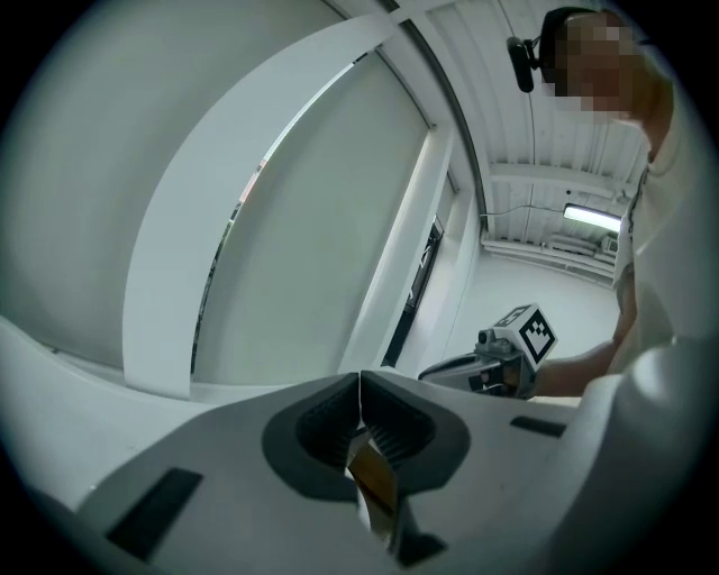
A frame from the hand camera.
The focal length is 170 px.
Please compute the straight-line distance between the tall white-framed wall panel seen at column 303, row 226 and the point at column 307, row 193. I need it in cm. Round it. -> 13 centimeters
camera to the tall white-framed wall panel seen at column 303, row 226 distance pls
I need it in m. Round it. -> 0.65 meters
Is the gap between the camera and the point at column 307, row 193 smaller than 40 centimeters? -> No
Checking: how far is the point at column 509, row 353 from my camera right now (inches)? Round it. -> 6 inches
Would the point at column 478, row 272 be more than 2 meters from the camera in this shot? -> Yes
